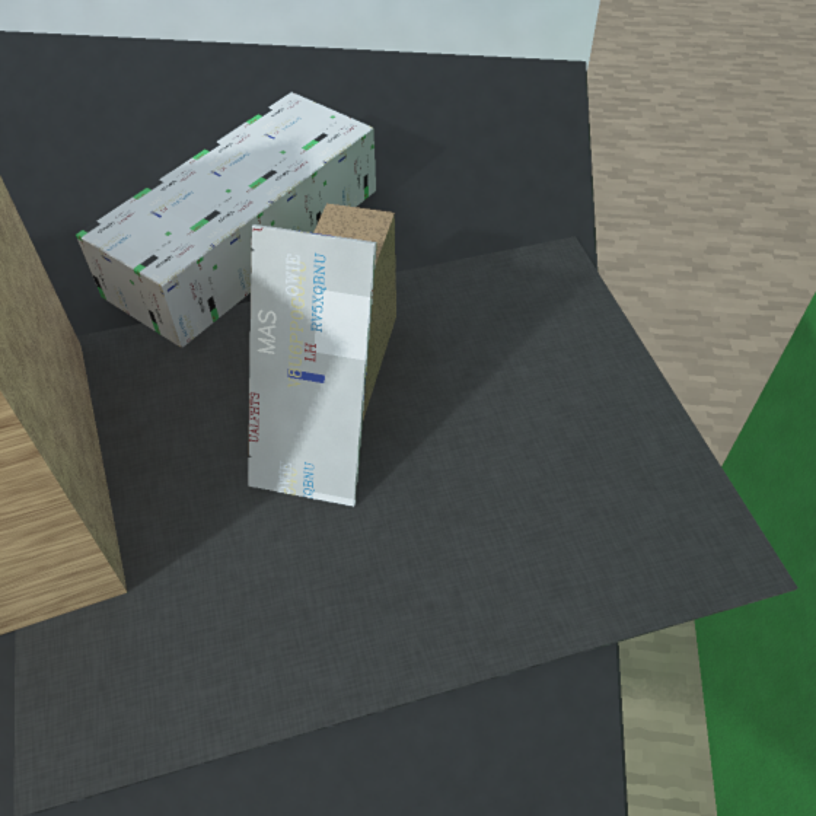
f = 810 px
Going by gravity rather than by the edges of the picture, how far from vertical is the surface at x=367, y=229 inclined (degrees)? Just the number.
90
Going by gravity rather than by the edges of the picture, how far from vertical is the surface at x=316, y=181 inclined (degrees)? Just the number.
1
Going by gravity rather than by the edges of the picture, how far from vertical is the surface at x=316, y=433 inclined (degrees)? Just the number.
27
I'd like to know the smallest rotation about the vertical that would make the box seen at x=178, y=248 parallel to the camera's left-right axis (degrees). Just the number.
53
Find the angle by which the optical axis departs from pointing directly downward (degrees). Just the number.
38
